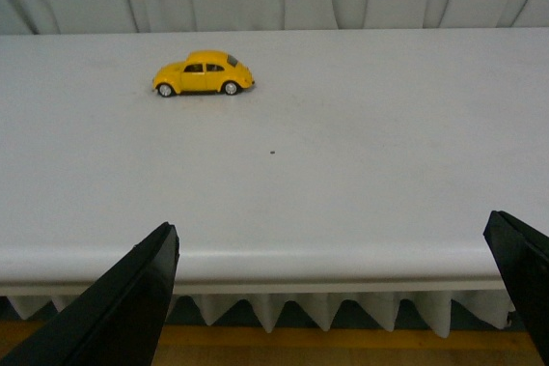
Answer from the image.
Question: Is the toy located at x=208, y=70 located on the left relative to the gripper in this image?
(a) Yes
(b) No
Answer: (a) Yes

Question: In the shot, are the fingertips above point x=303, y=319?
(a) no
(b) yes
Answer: (b) yes

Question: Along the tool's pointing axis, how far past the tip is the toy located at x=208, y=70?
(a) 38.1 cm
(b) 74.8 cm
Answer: (a) 38.1 cm

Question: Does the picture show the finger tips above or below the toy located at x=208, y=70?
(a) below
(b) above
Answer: (a) below

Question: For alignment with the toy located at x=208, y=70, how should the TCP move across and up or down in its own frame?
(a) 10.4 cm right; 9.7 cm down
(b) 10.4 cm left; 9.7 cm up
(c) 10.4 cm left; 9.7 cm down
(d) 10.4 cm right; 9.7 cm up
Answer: (c) 10.4 cm left; 9.7 cm down

